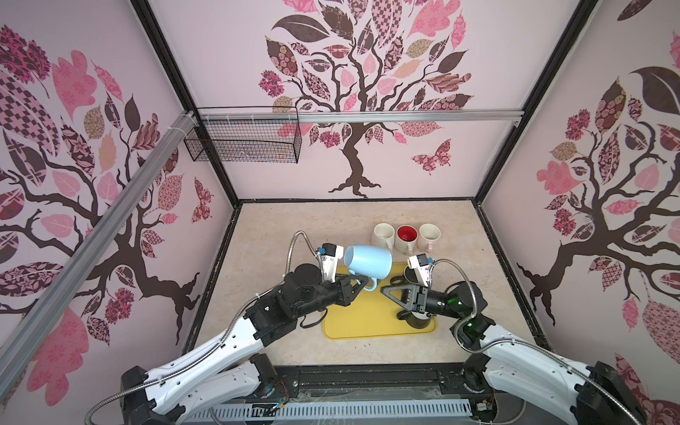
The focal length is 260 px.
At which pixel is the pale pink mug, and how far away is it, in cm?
(429, 234), 101.5 cm
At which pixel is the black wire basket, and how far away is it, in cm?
(225, 132), 96.1 cm
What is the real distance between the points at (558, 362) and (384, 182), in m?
0.907
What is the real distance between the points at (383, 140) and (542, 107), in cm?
56.0
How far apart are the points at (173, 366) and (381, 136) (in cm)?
95.9
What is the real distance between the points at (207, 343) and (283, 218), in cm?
75.3
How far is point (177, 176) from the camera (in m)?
0.856
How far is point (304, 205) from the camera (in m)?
1.235
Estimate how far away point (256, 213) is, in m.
1.197
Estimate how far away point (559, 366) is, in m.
0.471
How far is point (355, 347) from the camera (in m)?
0.818
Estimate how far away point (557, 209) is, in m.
0.825
